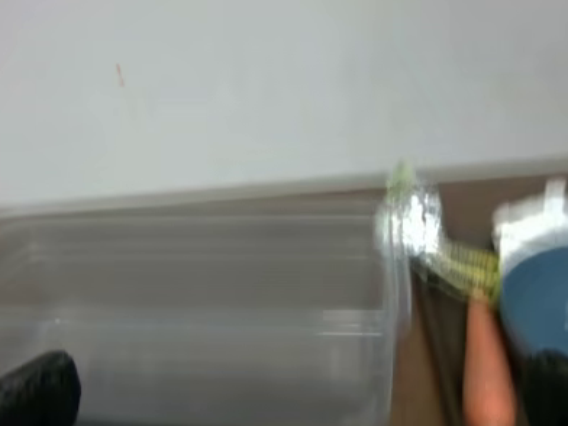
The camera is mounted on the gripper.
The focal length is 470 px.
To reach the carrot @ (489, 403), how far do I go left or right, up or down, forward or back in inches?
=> right: 4.2 inches, down: 5.7 inches, forward: 4.7 inches
